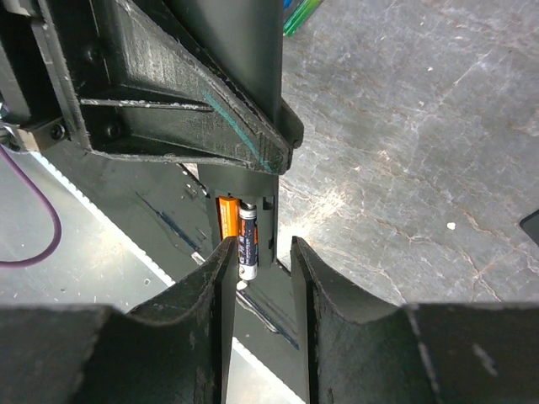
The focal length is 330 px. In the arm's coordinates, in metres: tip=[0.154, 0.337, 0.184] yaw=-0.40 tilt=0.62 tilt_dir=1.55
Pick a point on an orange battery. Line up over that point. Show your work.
Orange battery: pixel (229, 205)
Spot straight below the gripper: (272, 227)
Offset right in the image ≈ -0.020 m
Offset up in the image ≈ 0.012 m
Image right, in the arm's axes = (cos(yaw), sin(yaw)) = (cos(-0.40), sin(-0.40)) = (0.921, -0.389)
Image up, in the arm's axes = (-sin(yaw), cos(yaw)) = (0.389, 0.921)
Move = offset right × image right + offset up × image up = -0.020 × (0.921, -0.389) + 0.012 × (0.389, 0.921) = (-0.014, 0.019) m
Target = tip + move = (0.154, 0.337) + (-0.014, 0.019) = (0.140, 0.356) m
Distance to move = √((-0.014)² + 0.019²) = 0.024 m
Lined up to begin with (within 0.02 m)? 0.024 ≥ 0.02, so no
